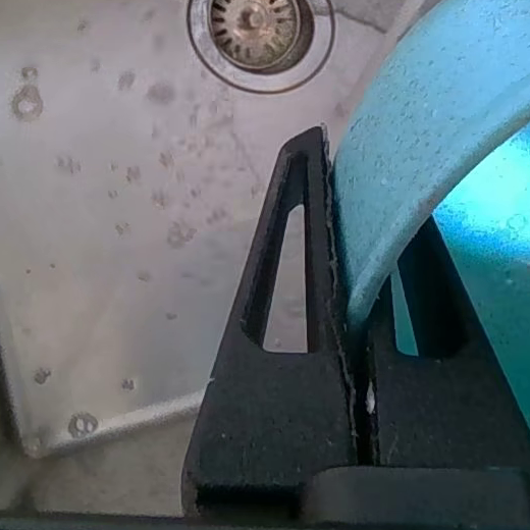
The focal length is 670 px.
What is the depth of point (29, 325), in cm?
45.9
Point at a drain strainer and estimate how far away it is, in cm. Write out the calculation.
Pixel: (259, 2)
Opposite edges: (189, 22), (332, 22)
Size in pixels = 332 - 189 = 143 px
Physical size ≈ 11.6 cm
Depth = focal length × physical size / size in pixels = 670 × 11.6 / 143 = 54.3 cm
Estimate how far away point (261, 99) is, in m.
0.52
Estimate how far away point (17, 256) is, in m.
0.47
